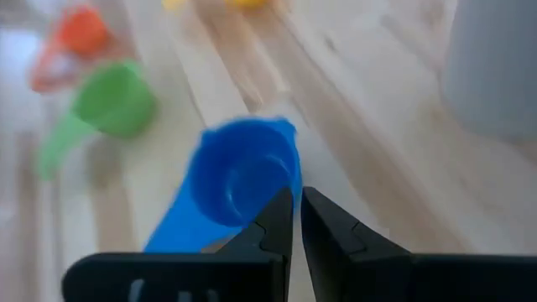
After going 20 centimetres forward, am I still short of the blue cup at x=239, y=179?
=> no
Does the hand's line of travel pass the blue cup at x=239, y=179 at a distance of 3 centimetres or less?
=> no
